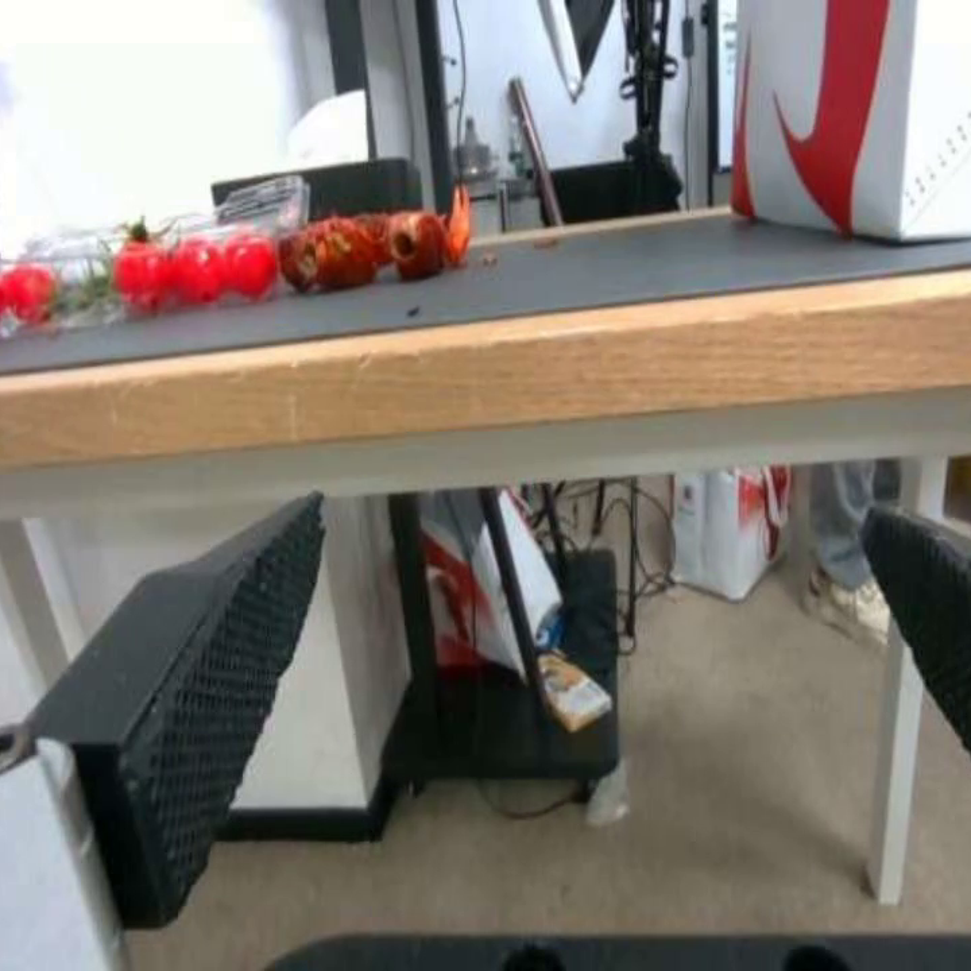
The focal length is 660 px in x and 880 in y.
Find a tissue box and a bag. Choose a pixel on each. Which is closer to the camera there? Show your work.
Tissue box: pixel (900, 119), depth ~ 25.0 cm
Bag: pixel (730, 510), depth ~ 158.7 cm
Depths: 25.0 < 158.7
Answer: tissue box
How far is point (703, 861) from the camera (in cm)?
106.2
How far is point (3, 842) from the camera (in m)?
0.061
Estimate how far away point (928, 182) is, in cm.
24.8
